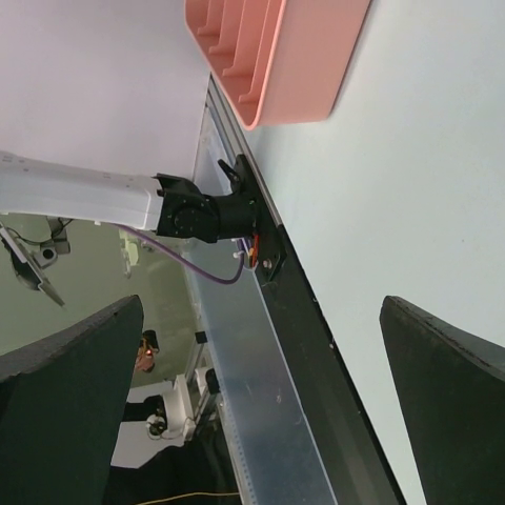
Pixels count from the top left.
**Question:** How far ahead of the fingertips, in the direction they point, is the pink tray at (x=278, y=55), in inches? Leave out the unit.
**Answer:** 9.9

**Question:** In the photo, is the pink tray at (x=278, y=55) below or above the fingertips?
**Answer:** above

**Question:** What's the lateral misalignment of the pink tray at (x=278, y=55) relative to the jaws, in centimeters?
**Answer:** right by 1.2

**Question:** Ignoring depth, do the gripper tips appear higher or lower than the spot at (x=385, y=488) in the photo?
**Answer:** higher

